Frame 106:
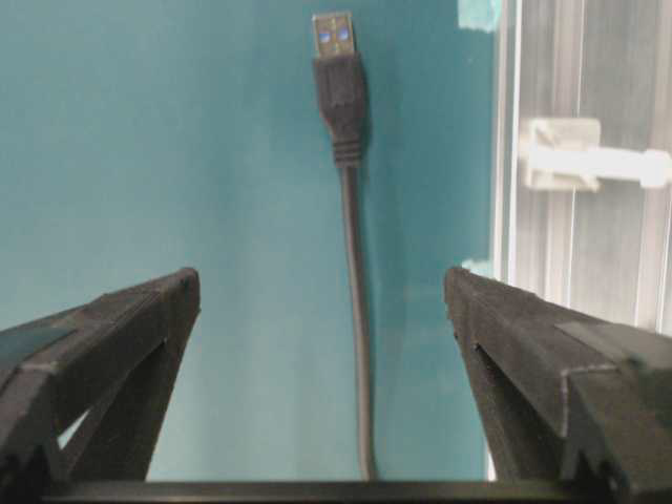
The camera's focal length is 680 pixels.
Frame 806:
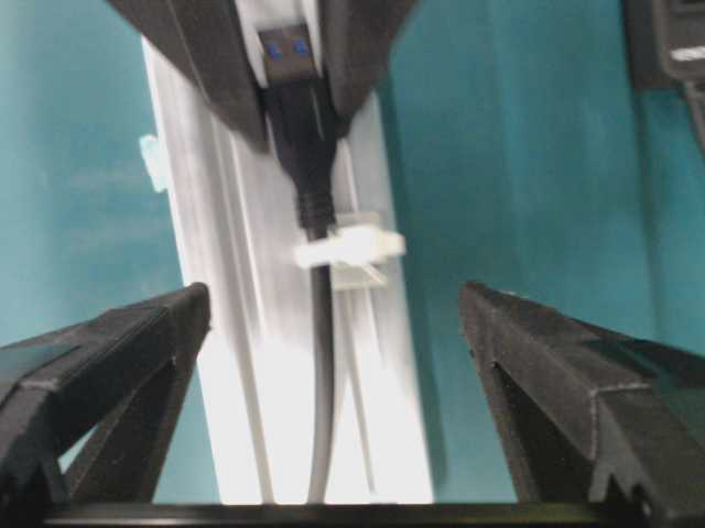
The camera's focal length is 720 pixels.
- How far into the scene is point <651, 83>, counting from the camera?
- 0.218 m.
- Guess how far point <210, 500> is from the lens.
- 0.224 m.
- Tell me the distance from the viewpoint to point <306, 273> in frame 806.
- 0.205 m.
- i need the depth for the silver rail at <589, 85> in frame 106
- 0.202 m.
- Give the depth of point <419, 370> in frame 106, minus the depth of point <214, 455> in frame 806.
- 0.045 m.
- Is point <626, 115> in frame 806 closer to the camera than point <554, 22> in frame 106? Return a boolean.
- False
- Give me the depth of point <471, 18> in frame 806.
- 0.222 m.
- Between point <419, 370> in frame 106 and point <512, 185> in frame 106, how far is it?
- 0.077 m.
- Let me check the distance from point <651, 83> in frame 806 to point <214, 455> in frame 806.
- 0.171 m.
